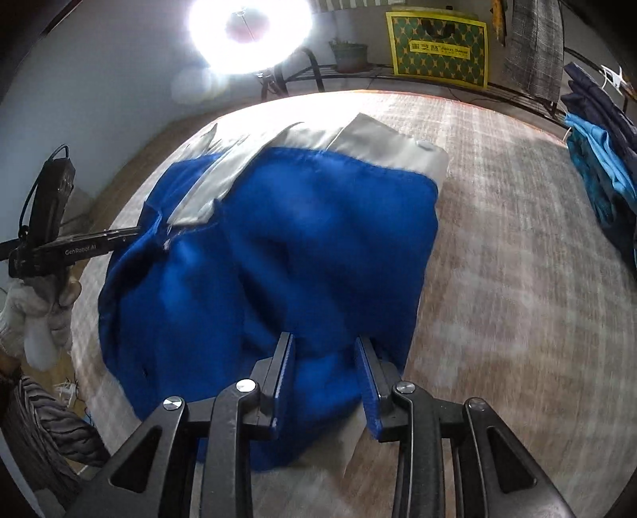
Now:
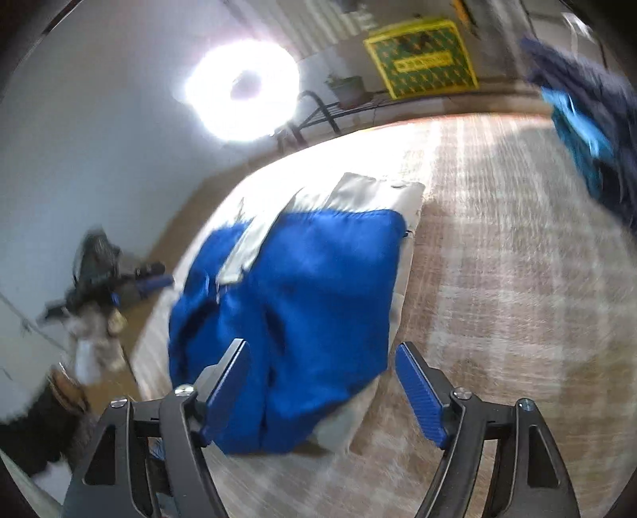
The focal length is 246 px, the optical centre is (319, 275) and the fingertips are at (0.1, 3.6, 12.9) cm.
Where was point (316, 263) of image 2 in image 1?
[320, 217]
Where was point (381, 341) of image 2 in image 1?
[406, 330]
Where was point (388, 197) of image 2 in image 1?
[417, 158]
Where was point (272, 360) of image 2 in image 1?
[247, 331]
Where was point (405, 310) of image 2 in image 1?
[423, 294]
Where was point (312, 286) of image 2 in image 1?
[311, 247]
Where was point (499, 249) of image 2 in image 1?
[519, 247]
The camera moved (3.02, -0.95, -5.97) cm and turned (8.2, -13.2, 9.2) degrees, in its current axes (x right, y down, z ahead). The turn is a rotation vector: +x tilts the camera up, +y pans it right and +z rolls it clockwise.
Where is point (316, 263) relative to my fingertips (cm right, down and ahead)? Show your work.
Same point in image 1: (320, 217)
Lens distortion: small
Corrected for the turn = (320, 217) rotated by (-8.2, 13.2, -9.2) degrees = (370, 248)
Disparity in x = 370 - 316 = 54 px
Pixels from centre = 370 - 319 = 51 px
Depth = (focal length * move right - pixels from centre * move ahead) / disparity = (246 * 3.02 - 51 * (-5.97)) / 54 = (742.92 - (-304.47)) / 54 = 1047.39 / 54 = 19.4 cm
Right of the camera = (x - centre x) * depth / focal length = (316 - 319) * 19.4 / 246 = -0.2 cm
Down from the camera = (y - centre y) * depth / focal length = (263 - 275) * 19.4 / 246 = -0.9 cm
From the fingertips = (right, down, depth) - fingertips = (-0.2, -0.9, 19.4) - (0.1, 3.6, 12.9) = (-0.3, -4.5, 6.5) cm
Would the fingertips close on that exact spot? no
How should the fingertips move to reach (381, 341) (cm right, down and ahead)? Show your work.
Same point in image 1: (406, 330)
Lens distortion: small
Corrected for the turn = (406, 330) rotated by (-8.2, 13.2, -9.2) degrees = (495, 356)
Disparity in x = 495 - 381 = 114 px
Pixels from centre = 495 - 319 = 176 px
Depth = (focal length * move right - pixels from centre * move ahead) / disparity = (246 * 3.02 - 176 * (-5.97)) / 114 = (742.92 - (-1050.72)) / 114 = 1793.64 / 114 = 15.7 cm
Right of the camera: about 4.1 cm
Down from the camera: about 4.4 cm
From the fingertips = (right, down, depth) - fingertips = (4.1, 4.4, 15.7) - (0.1, 3.6, 12.9) = (4.0, 0.8, 2.8) cm
Would the fingertips close on that exact spot? no
